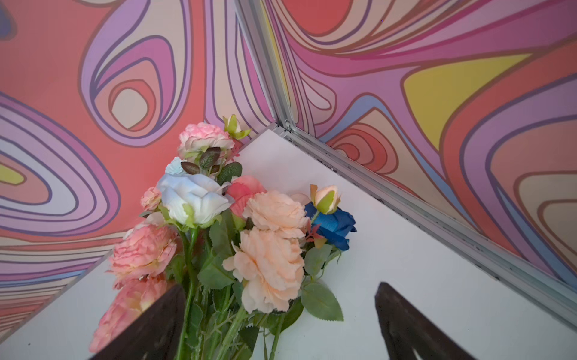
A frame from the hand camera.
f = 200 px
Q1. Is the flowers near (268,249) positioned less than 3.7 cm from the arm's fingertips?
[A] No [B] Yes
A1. A

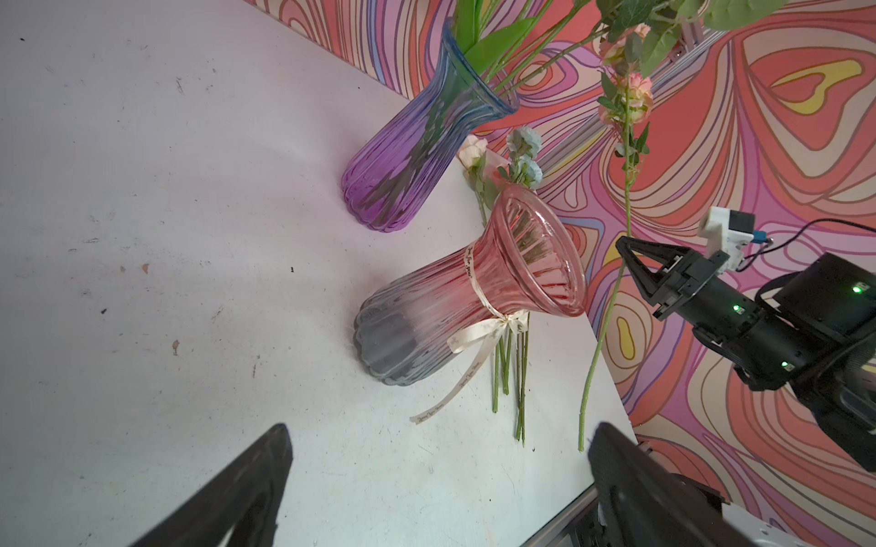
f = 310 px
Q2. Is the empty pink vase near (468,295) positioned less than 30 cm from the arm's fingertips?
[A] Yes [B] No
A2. A

